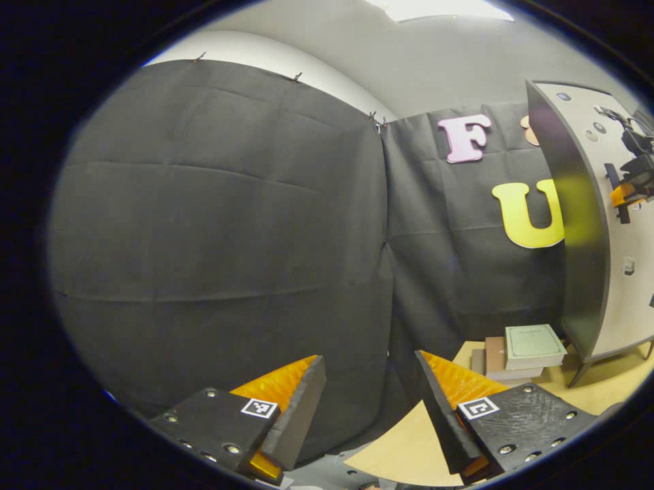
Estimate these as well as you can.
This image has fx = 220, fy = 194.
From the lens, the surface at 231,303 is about 539 mm away.
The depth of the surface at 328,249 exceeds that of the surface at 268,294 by 185 mm.
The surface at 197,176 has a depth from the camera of 509 mm.
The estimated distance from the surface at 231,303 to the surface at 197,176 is 406 mm.
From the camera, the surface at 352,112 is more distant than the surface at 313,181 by 244 mm.
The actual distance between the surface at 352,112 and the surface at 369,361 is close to 1487 mm.
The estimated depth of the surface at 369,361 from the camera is 836 mm.
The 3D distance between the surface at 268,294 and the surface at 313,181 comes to 490 mm.
